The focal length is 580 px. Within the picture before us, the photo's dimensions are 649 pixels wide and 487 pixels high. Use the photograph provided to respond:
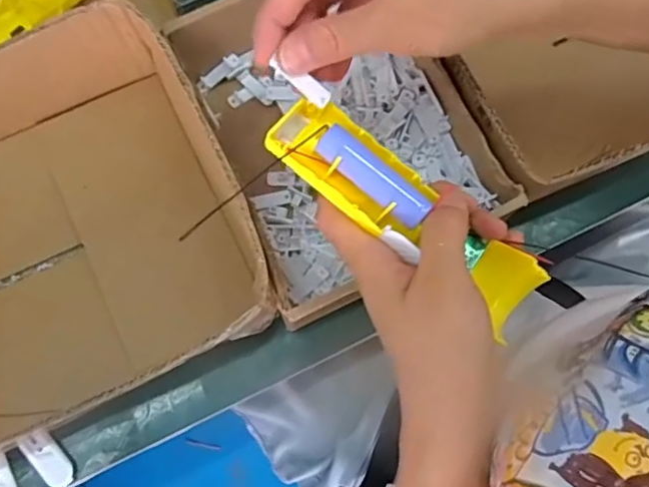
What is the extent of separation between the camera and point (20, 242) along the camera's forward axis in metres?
0.400

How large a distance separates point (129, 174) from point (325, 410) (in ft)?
0.922

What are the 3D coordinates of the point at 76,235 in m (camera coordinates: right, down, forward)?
(-0.177, -0.005, 0.403)

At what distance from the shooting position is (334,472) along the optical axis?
514 millimetres

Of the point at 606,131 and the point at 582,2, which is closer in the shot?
the point at 582,2

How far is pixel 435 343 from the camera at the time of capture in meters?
0.261

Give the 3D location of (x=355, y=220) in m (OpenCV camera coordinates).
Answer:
(0.015, -0.012, 0.303)

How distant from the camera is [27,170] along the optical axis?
1.329ft

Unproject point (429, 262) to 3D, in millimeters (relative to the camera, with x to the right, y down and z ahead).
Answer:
(48, 9, 268)

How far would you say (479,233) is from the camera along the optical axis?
12.07 inches

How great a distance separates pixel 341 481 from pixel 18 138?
38.0cm

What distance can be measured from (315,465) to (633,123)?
0.389 m

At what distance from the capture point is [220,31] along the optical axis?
39.5 centimetres

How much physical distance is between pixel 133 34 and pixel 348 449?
0.381 meters

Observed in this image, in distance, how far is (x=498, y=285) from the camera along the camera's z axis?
12.50 inches

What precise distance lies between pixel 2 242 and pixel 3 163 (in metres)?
0.057

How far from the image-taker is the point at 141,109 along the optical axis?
1.365 feet

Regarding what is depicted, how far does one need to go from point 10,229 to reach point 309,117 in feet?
0.789

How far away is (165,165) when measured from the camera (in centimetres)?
41.7
